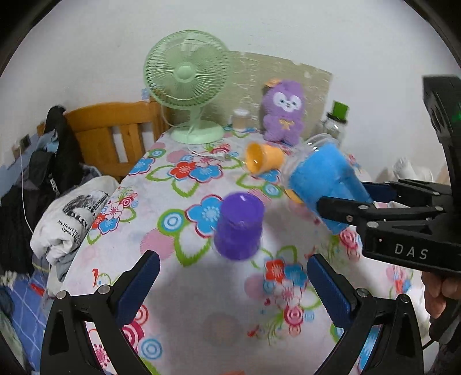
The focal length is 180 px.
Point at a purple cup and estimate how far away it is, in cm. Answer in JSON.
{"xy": [239, 227], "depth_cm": 19.5}
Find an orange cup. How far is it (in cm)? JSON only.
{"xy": [261, 158], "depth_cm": 37.2}
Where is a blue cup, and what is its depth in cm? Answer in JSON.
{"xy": [317, 172], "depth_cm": 14.0}
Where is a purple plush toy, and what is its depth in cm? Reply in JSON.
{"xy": [284, 102], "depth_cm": 46.9}
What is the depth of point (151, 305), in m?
0.18
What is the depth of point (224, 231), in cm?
21.1
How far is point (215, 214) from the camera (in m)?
0.30
